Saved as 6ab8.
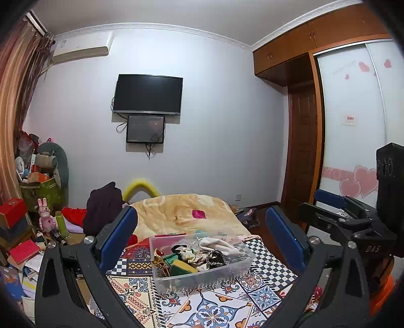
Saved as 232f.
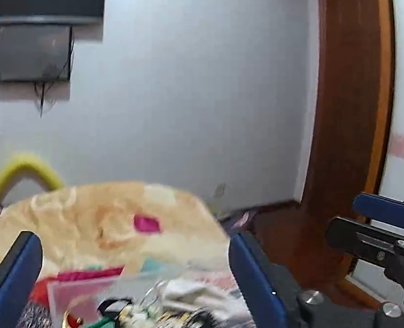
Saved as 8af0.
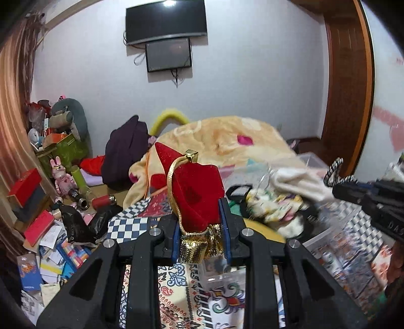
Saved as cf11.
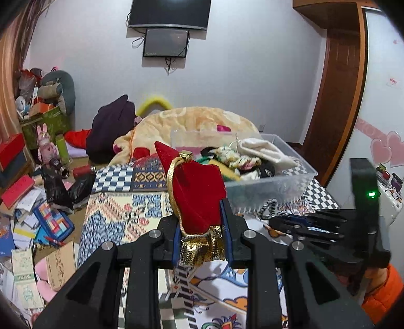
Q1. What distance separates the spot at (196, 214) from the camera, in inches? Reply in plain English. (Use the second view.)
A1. Approximately 39.6 in.

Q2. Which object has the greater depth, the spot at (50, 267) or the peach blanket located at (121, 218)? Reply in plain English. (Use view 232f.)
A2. The peach blanket located at (121, 218), I'd say.

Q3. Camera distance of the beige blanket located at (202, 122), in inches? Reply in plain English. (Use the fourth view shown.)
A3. Approximately 32.5 in.

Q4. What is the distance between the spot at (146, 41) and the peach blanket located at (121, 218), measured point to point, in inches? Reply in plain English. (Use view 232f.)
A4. 44.3 in or so.

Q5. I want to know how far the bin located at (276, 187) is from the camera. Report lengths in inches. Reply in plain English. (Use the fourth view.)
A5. It's about 9.1 in away.

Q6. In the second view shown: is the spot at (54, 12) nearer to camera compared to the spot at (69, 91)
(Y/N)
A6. Y

